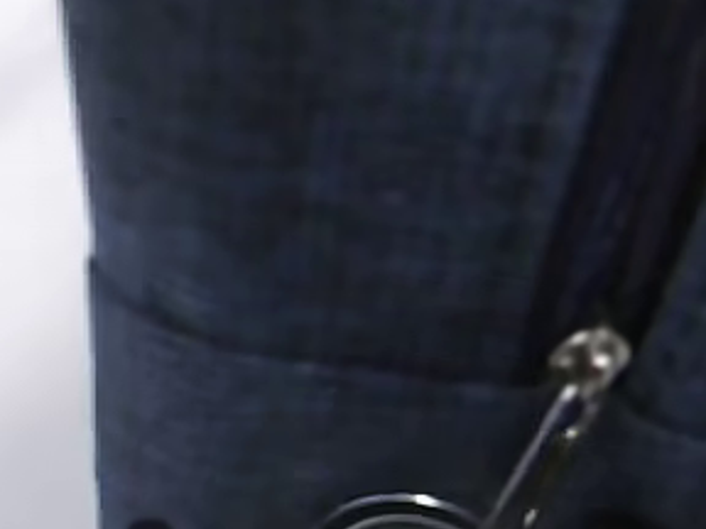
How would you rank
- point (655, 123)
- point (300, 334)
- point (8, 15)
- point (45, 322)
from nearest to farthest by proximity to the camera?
point (655, 123) < point (300, 334) < point (45, 322) < point (8, 15)

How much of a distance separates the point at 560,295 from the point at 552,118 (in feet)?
0.057

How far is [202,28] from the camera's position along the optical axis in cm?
9.5

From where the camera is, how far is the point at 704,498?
0.350 ft

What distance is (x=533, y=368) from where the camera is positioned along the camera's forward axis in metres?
0.107

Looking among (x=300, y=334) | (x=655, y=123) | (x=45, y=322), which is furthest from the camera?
(x=45, y=322)

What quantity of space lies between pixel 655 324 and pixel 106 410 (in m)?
0.062

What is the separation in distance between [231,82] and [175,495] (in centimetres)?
5.5

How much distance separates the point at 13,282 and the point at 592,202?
207 millimetres

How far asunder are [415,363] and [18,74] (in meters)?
0.256

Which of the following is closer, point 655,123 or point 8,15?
point 655,123

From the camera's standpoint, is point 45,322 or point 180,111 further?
point 45,322

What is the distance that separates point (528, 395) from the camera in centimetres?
10.8

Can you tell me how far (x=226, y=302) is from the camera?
4.41 inches

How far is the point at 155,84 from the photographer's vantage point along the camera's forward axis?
9.9cm

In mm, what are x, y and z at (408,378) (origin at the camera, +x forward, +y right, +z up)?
(113, 5, -11)

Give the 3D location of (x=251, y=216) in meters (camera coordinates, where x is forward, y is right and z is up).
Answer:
(0.104, -0.009, 0.004)

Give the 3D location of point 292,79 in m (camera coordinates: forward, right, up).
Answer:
(0.095, -0.005, 0.014)

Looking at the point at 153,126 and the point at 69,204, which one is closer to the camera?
the point at 153,126

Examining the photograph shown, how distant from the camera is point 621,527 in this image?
0.110m

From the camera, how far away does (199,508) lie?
0.434 ft

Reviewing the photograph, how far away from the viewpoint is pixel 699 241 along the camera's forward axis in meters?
0.092
